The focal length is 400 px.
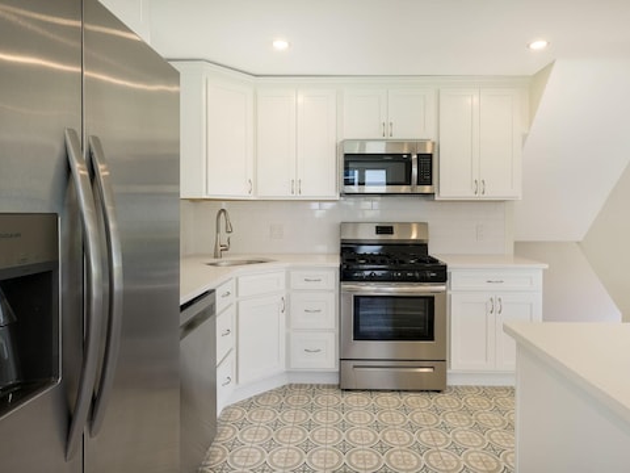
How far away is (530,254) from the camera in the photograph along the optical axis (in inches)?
171

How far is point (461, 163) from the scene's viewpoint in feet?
10.2

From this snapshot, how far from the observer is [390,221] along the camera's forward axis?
340 cm

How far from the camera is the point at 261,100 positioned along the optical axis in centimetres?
318

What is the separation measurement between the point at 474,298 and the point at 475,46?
1.72 meters

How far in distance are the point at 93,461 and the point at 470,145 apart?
3.05 metres

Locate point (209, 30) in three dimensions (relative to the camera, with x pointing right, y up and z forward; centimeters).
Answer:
(-63, 124, 244)

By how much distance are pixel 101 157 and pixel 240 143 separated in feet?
7.57

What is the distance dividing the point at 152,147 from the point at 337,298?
199 cm

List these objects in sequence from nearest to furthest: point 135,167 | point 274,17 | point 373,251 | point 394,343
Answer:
point 135,167 → point 274,17 → point 394,343 → point 373,251

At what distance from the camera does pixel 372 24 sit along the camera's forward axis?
230 centimetres

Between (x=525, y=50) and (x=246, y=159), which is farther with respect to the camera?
(x=246, y=159)

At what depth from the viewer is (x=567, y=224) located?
379cm

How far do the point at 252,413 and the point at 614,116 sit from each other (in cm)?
345

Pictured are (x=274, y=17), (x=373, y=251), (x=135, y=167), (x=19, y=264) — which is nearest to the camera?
(x=19, y=264)

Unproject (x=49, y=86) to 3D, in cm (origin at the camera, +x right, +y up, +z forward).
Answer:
(-46, 26, 72)

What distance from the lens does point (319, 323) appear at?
289cm

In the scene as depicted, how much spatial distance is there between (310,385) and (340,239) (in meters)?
1.19

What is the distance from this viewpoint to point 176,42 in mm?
2599

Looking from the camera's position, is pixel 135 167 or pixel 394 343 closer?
pixel 135 167

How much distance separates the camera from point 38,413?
71 cm

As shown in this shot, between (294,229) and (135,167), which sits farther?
(294,229)

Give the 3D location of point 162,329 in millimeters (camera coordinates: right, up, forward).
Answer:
(-437, -266, 1169)
